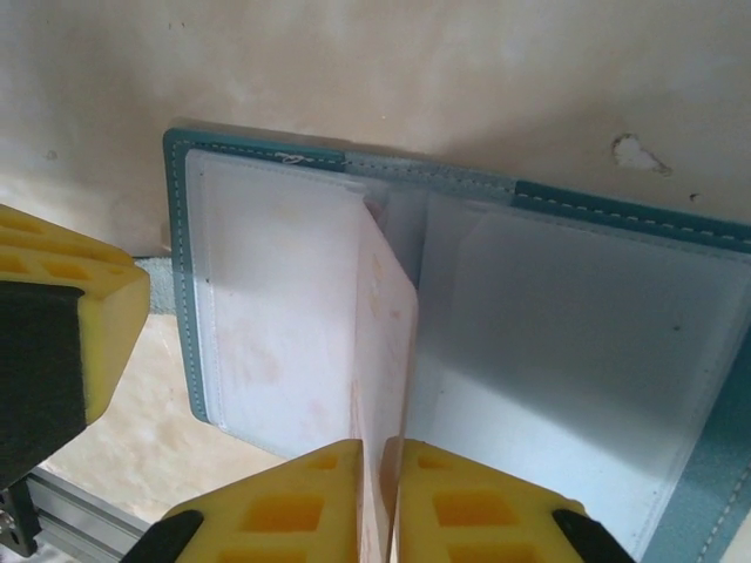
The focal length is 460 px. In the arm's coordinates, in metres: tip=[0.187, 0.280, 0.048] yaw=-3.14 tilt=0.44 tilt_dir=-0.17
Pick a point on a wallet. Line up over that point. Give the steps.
Wallet: at (548, 333)
Spot straight below the gripper: (427, 382)
Error right in the picture ≈ 0.027 m
Error up in the picture ≈ 0.019 m
Picture right, in the arm's axes = (cos(yaw), sin(yaw)) = (cos(-3.14), sin(-3.14)) = (-1.000, -0.002)
Picture up, in the arm's axes = (-sin(yaw), cos(yaw)) = (0.002, -1.000)
Move = error right * picture right + error up * picture up = 0.027 * (-1.000, -0.002) + 0.019 * (0.002, -1.000) = (-0.027, -0.019) m
Goal = tip + move = (0.187, 0.280) + (-0.027, -0.019) = (0.160, 0.261) m
Length of the move = sqrt((-0.027)^2 + (-0.019)^2) = 0.033 m
Lined up already (within 0.02 m)? 0.033 >= 0.02, so no
